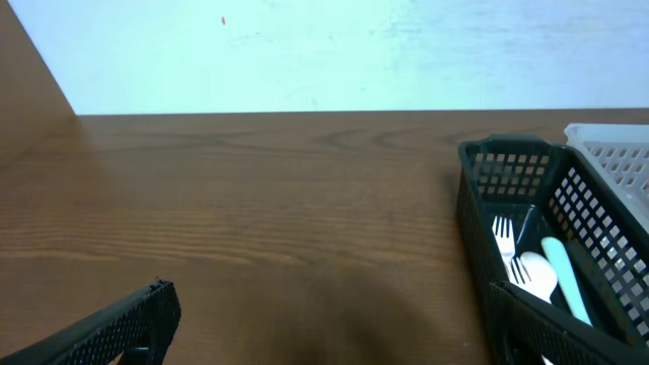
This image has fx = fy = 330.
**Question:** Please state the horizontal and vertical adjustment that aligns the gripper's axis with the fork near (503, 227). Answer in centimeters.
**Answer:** 20.4 cm to the right, then 14.0 cm down

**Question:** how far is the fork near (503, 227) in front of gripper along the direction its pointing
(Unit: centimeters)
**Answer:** roughly 24.8 cm

